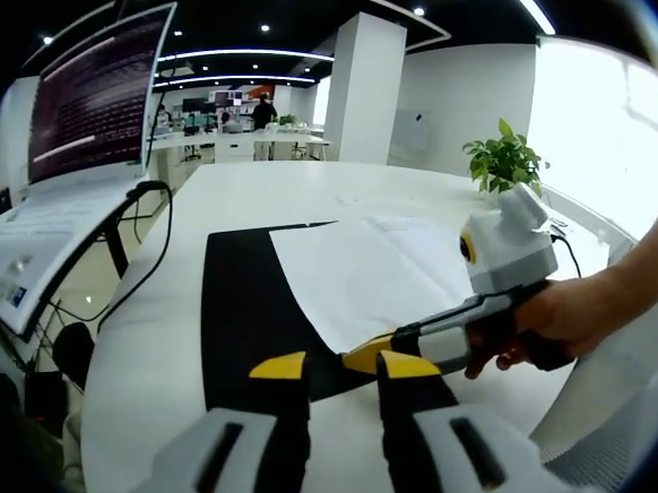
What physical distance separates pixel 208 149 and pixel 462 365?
5699 mm

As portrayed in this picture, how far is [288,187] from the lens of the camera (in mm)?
666

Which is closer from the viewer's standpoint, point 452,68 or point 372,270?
point 372,270

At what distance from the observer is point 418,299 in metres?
0.28

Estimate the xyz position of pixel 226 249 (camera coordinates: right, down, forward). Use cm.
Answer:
(-16.1, 0.4, 35.1)

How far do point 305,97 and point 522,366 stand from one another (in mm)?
7374

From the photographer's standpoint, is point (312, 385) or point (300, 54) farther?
point (300, 54)

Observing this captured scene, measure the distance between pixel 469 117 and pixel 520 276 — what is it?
3146mm

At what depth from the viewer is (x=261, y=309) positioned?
25.3 cm

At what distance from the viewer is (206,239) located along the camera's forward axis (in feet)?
1.23

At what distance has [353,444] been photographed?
0.13m

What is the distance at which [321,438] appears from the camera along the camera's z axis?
13.7 cm

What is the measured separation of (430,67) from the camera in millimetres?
2661

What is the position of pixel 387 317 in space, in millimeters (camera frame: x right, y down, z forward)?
(65, 80, 254)

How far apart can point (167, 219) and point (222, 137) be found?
2281 millimetres

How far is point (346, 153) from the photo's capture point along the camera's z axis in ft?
9.24

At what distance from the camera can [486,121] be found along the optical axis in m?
2.07

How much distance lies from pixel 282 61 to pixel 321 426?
22.281 feet

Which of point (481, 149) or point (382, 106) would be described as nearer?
point (481, 149)

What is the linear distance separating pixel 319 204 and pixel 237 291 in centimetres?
34.1

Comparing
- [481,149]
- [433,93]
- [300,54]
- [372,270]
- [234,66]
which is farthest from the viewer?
[234,66]

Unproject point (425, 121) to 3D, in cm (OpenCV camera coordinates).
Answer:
(135.6, -179.4, 286.4)

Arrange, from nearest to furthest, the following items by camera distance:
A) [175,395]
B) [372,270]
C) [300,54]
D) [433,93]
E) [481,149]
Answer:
[175,395], [372,270], [481,149], [433,93], [300,54]
